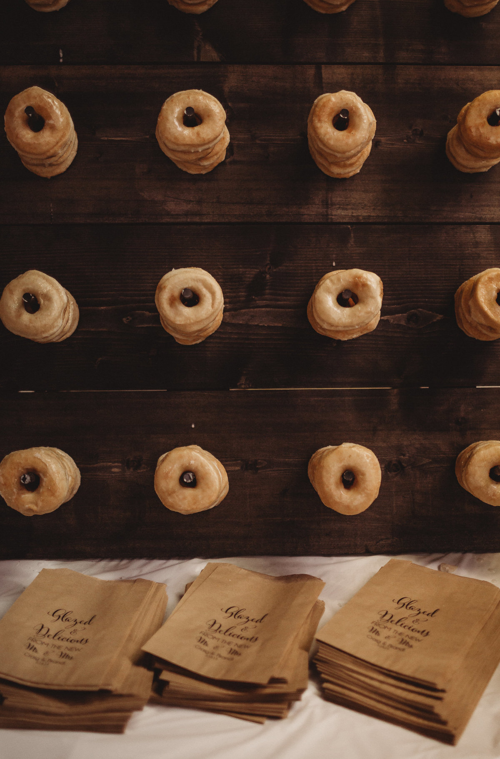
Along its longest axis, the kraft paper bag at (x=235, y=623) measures 195 mm.
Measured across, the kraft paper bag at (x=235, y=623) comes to 135 mm.
